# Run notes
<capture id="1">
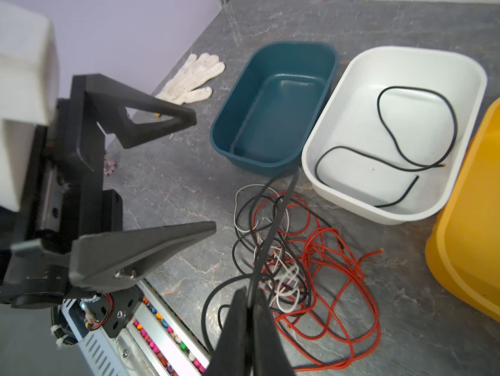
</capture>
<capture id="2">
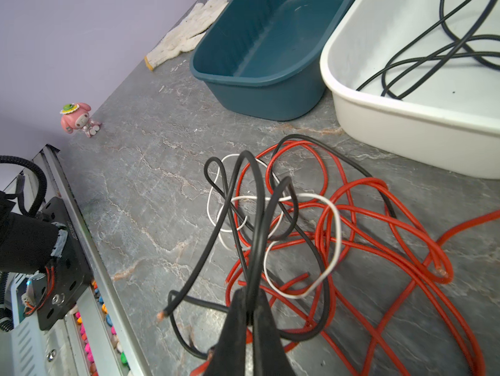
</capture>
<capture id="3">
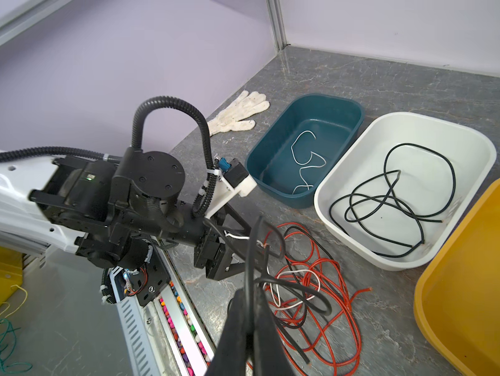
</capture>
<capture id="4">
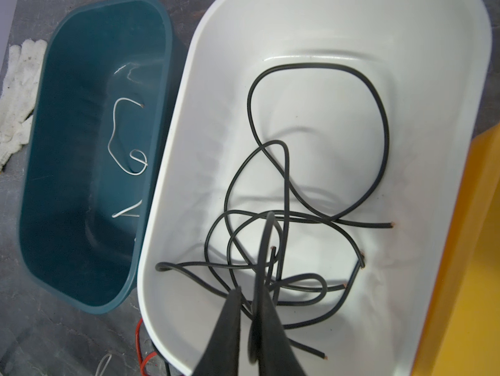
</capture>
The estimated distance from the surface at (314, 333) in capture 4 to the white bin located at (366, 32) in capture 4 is 20.3 cm.
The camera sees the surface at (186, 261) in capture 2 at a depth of 21.2 cm.
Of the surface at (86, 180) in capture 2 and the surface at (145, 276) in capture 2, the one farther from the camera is the surface at (86, 180) in capture 2.
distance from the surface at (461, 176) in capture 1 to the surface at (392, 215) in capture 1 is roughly 8.1 cm
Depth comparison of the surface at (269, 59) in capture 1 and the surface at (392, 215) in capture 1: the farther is the surface at (269, 59) in capture 1.
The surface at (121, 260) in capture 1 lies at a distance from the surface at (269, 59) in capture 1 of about 42.6 cm.
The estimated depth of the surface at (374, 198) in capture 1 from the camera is 30.1 cm.
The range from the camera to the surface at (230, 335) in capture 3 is 6.8 cm.
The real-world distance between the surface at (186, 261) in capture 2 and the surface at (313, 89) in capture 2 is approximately 20.0 cm.
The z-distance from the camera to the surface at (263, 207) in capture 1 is 34.8 cm.
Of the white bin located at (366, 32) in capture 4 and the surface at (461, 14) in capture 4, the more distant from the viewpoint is the white bin located at (366, 32) in capture 4.
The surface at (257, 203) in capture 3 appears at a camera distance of 45.3 cm.
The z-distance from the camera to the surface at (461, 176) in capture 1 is 22.5 cm.
